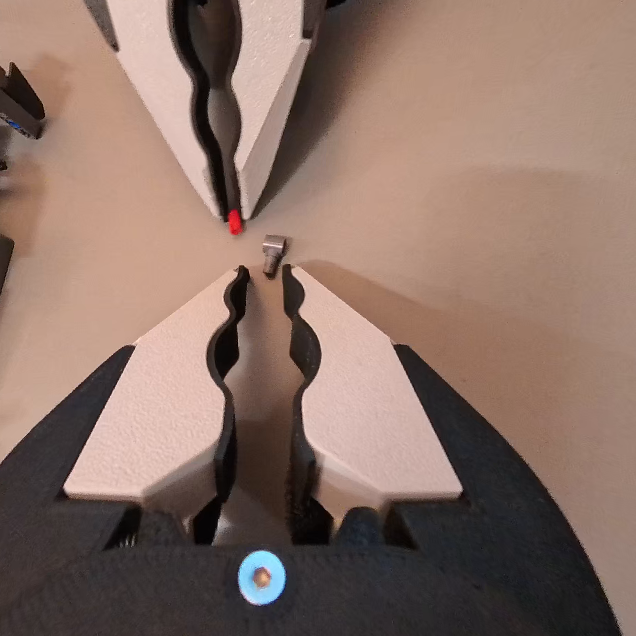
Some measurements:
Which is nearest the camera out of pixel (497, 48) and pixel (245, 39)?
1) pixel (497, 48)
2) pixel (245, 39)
2)
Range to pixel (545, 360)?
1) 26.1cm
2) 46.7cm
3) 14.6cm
3)
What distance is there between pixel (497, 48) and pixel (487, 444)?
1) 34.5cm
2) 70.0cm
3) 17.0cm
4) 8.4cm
3)
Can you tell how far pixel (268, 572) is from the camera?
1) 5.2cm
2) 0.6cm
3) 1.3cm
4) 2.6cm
1)
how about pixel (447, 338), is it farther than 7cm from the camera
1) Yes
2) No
1)
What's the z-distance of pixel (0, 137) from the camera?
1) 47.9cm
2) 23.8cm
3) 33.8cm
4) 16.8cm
4)
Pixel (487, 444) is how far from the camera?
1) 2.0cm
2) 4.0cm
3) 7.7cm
3)
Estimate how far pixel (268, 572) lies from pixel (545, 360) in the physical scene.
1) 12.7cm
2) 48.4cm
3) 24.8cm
1)
